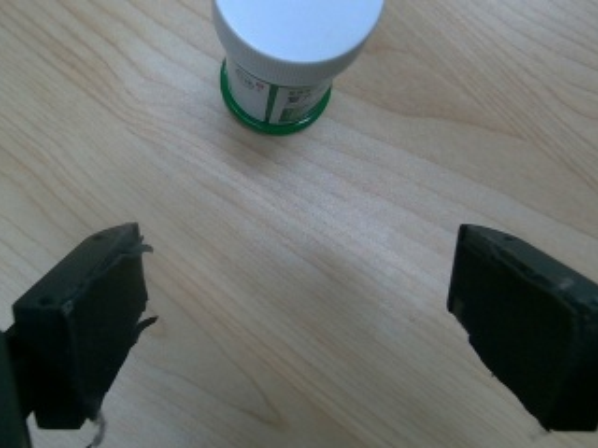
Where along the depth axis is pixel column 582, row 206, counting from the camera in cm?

15.6 cm

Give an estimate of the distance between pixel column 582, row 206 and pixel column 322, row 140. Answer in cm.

9.8 cm

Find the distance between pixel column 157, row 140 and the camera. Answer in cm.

13.5 cm

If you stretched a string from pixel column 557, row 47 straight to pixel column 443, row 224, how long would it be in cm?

8.3 cm

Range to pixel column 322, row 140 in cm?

14.4 cm

